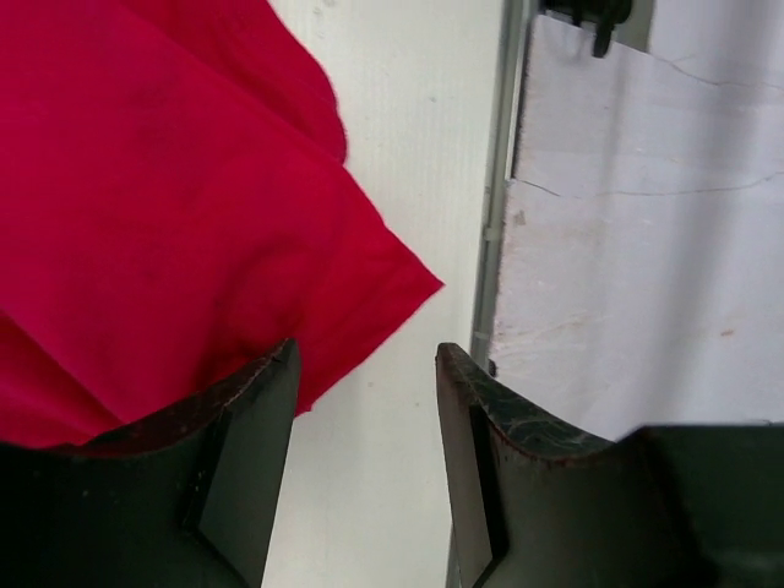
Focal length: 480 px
Relative to the TCP, is the red cloth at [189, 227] off to the right? Answer yes or no.
no
how far forward along the approach axis is the red cloth relative to the finger tips
0.039 m
